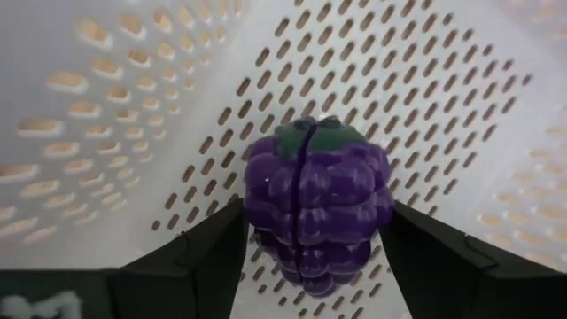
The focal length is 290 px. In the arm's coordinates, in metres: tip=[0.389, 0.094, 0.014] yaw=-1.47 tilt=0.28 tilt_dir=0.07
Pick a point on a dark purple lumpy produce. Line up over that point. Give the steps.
Dark purple lumpy produce: at (314, 208)
Where the gripper would land: (311, 208)
Error right in the picture ~ -0.002 m
Error up in the picture ~ 0.007 m
Picture right, in the arm's axes = (cos(yaw), sin(yaw)) = (cos(-1.47), sin(-1.47)) = (0.101, -0.995)
Picture up, in the arm's axes = (-sin(yaw), cos(yaw)) = (0.995, 0.101)
Move = error right * picture right + error up * picture up = -0.002 * (0.101, -0.995) + 0.007 * (0.995, 0.101) = (0.007, 0.003) m
New position = tip + move = (0.389, 0.094) + (0.007, 0.003) = (0.396, 0.097) m
Distance to move = sqrt(0.007**2 + 0.003**2) = 0.008 m
Already lined up (within 0.02 m)? 0.008 < 0.02, so yes
